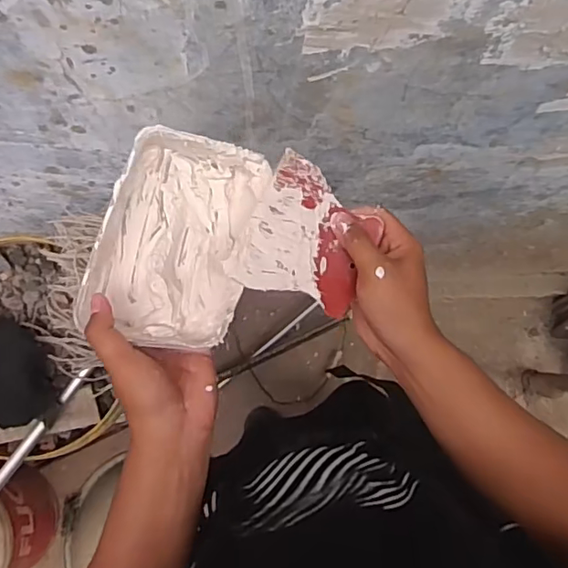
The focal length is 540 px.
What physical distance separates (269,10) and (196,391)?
302mm

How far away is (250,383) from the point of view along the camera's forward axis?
149.7 centimetres

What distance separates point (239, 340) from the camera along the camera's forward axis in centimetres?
152.1

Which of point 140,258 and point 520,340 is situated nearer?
point 140,258

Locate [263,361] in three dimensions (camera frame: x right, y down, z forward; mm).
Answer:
(-55, 207, 1455)

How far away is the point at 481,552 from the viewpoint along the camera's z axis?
307 mm

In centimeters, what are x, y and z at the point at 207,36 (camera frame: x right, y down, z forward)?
(-6.4, -20.7, 45.4)

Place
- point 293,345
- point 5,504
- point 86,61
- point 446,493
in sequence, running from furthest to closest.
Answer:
point 293,345
point 5,504
point 86,61
point 446,493

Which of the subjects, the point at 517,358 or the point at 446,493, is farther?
the point at 517,358

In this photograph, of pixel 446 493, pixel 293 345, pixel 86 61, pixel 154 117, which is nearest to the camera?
pixel 446 493

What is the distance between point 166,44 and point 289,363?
1.104 meters

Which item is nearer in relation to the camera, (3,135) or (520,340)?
(3,135)

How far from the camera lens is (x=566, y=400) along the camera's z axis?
1491 millimetres

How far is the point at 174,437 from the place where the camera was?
0.407 m

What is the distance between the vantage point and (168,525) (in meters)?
0.403

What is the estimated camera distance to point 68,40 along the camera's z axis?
1.489 feet

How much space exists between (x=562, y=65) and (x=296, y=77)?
0.249m

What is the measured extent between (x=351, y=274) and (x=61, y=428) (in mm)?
508

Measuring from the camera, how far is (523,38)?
18.32 inches

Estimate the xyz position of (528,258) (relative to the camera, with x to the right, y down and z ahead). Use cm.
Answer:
(54.0, -5.6, 119.7)

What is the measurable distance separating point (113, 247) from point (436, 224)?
639 millimetres

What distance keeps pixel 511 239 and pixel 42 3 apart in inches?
36.48

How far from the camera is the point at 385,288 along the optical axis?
1.403 feet
